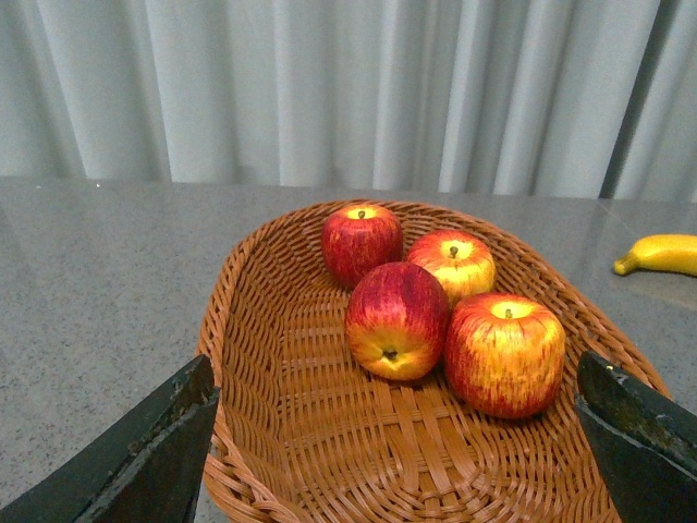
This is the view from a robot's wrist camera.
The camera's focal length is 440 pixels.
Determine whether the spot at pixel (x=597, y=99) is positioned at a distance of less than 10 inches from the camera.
No
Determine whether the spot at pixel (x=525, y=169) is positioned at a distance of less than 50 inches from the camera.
Yes
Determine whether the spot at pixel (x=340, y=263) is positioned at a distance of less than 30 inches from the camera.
Yes
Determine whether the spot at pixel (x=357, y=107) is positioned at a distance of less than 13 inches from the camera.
No
